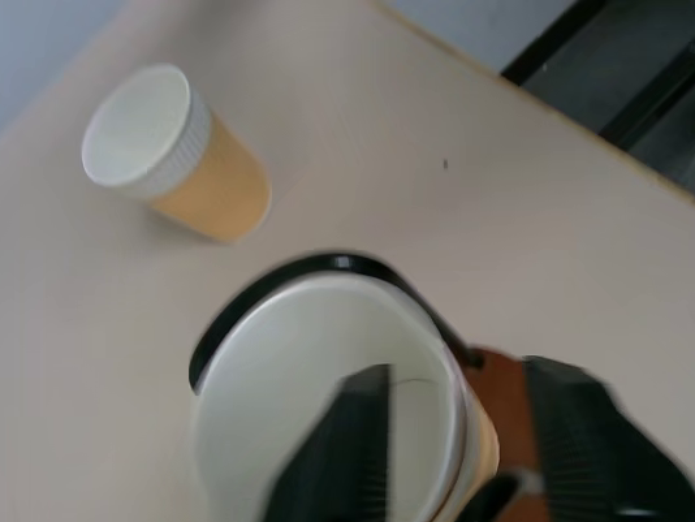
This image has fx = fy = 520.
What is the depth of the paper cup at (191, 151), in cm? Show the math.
Physical span: about 5.6 cm
Opposite edges: (137, 198), (223, 125)
Span in pixels = sqrt((223 - 137)^2 + (198 - 125)^2) = 113 px
Distance = focal length * physical span / span in pixels = 520 * 5.6 / 113 = 25.8 cm
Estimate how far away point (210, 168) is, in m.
0.26
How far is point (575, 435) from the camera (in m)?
0.08
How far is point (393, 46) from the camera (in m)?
0.30
